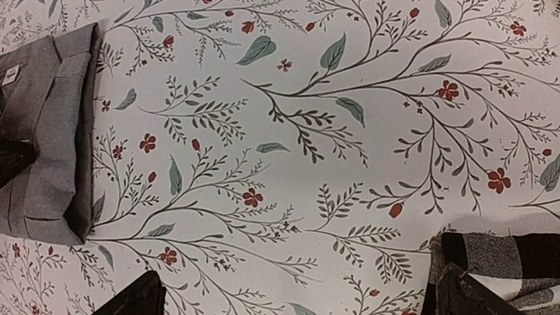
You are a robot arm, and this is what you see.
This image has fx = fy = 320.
What lateral offset separates the grey cloth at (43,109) from the gripper's fingertips, in m? No need to be exact. Answer in a sentence. To line the gripper up with the grey cloth, it needs to move 0.27 meters left.
Estimate how far from the lens the grey cloth is. Report lengths in m. No need to be exact. Answer in a sentence. The grey cloth lies at roughly 0.27 meters from the camera.
